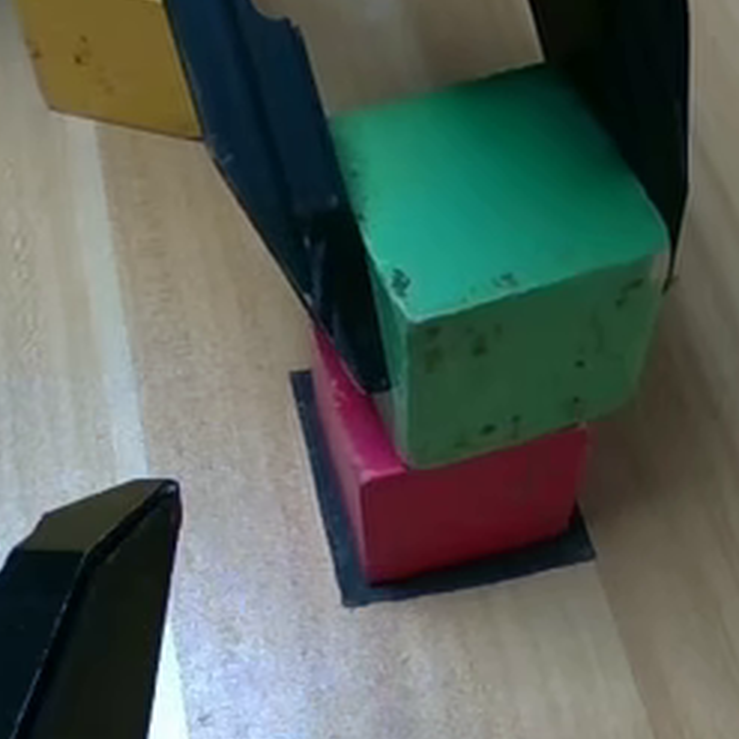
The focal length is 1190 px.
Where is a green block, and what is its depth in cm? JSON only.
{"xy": [510, 258], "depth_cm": 16.7}
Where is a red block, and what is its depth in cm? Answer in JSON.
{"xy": [459, 498], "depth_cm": 20.8}
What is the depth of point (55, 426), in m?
0.242
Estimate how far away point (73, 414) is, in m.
0.244
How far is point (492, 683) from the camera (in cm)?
21.8
